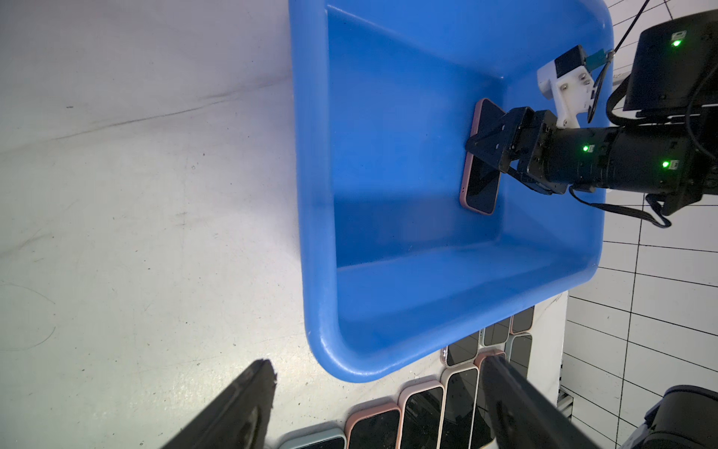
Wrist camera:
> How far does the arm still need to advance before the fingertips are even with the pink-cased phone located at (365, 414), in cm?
10.7 cm.
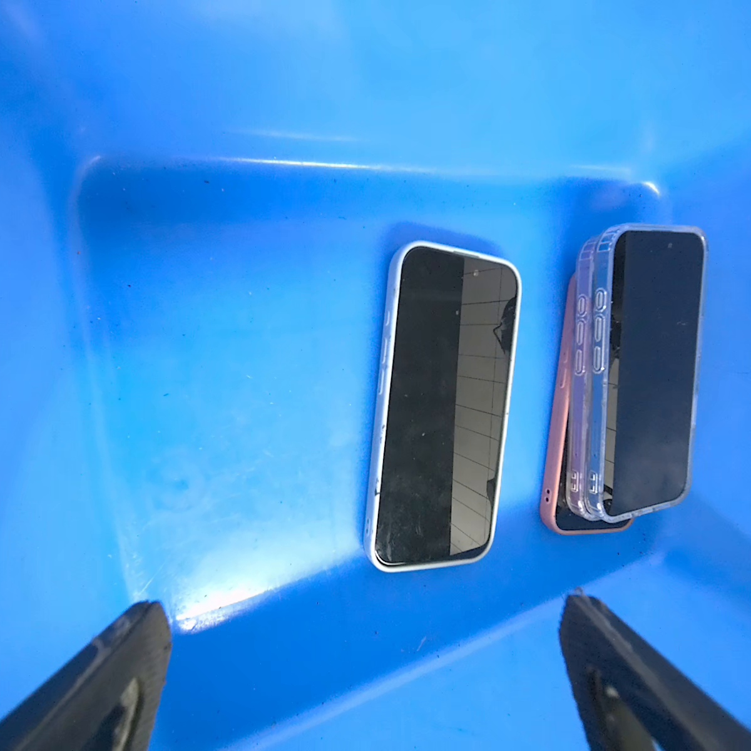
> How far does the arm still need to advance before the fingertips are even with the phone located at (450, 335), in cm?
13.8 cm.
